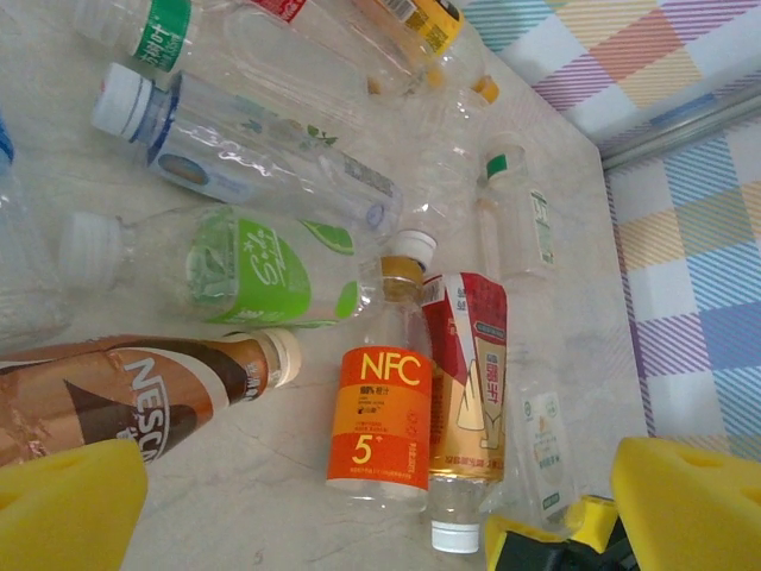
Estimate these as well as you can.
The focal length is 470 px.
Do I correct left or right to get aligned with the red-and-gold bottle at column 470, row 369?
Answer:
Right.
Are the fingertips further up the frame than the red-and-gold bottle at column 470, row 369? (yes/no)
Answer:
No.
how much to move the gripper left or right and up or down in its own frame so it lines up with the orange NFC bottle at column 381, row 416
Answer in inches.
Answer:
To center the orange NFC bottle at column 381, row 416 on the tool axis, the gripper moves 0.1 in right and 4.2 in down.
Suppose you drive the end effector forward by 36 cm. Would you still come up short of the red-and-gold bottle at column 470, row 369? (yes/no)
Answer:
No
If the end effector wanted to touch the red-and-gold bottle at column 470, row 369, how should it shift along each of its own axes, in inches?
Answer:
You'd move 2.5 in right, 4.3 in down and 7.2 in forward.
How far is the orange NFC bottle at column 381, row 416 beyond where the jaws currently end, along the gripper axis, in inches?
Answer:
Still 5.2 in.
